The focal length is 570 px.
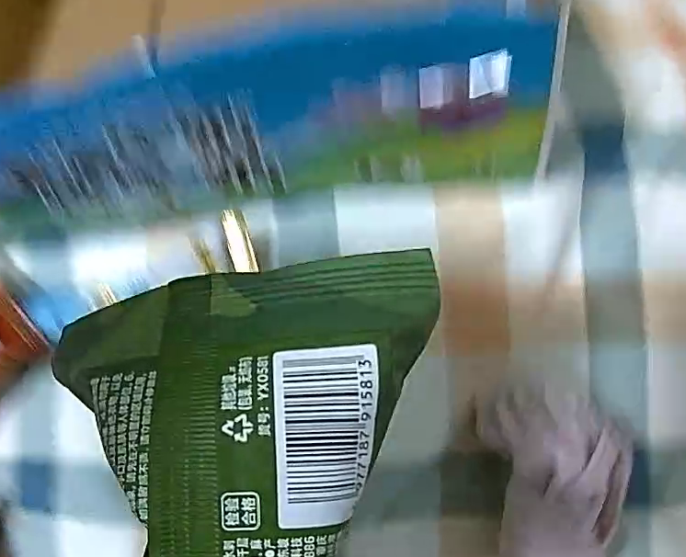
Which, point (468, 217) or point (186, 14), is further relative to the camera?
point (186, 14)

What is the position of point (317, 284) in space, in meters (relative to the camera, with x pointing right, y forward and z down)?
(-0.005, 0.107, 0.001)

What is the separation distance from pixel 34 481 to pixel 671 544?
0.312 m

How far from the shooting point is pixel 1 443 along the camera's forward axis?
0.817ft

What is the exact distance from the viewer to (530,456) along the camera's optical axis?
0.206m

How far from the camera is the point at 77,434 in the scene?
24.6cm

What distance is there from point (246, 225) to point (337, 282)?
168mm

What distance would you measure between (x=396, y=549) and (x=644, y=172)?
0.211 metres

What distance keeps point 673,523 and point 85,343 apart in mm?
248

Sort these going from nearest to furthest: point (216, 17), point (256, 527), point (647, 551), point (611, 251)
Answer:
point (256, 527) < point (647, 551) < point (611, 251) < point (216, 17)

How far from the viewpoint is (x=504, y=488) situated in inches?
8.77

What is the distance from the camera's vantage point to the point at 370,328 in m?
0.098

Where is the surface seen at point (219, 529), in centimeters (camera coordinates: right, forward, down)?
(-2.0, 8.4, 4.1)

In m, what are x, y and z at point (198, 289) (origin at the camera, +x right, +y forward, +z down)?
(-0.028, 0.107, 0.002)

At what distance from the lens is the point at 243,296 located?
0.105m

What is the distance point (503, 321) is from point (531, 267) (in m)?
0.029

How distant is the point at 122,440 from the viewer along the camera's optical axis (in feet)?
0.296

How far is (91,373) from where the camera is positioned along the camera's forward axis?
98mm

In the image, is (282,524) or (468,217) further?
(468,217)

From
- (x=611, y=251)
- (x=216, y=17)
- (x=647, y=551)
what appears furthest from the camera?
(x=216, y=17)

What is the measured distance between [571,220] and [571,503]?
4.92 inches

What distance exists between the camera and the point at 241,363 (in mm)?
93
